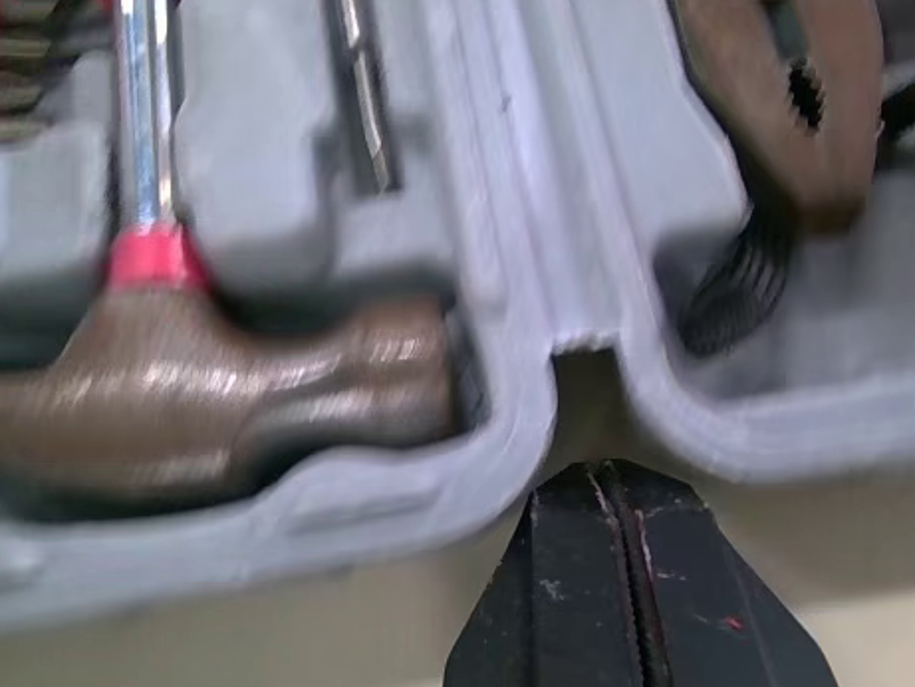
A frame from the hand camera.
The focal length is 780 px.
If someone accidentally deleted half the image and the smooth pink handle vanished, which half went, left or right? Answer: Left.
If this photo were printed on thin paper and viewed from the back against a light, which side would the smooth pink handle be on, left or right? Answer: Right.
